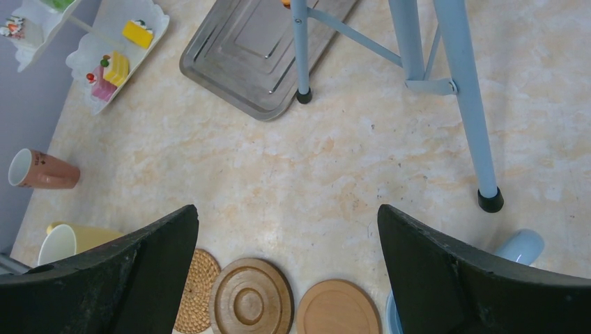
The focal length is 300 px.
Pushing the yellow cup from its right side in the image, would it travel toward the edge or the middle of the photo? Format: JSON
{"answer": "the edge"}

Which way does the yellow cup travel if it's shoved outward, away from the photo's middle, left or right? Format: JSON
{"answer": "left"}

